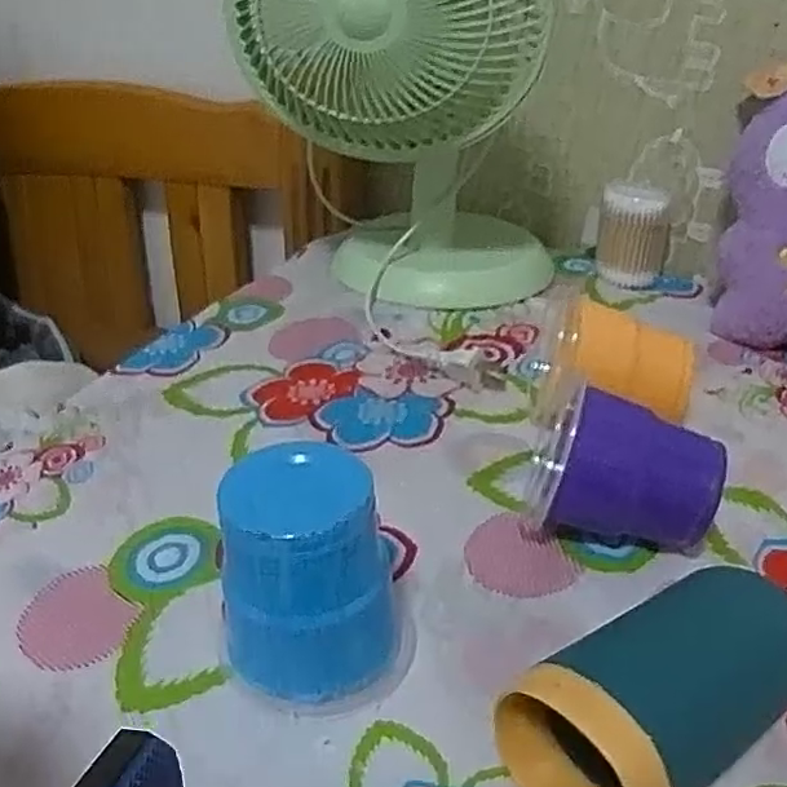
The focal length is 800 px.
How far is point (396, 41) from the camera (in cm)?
40.5
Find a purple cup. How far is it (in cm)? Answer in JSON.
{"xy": [633, 476], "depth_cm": 32.8}
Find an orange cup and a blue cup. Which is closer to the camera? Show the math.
Orange cup: pixel (624, 357), depth ~ 40.4 cm
Blue cup: pixel (303, 564), depth ~ 24.4 cm
Comparison: 24.4 < 40.4
Closer to the camera: blue cup
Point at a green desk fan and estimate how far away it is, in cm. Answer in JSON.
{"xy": [392, 56], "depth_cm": 41.3}
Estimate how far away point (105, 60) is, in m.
0.697
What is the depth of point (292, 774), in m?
0.259
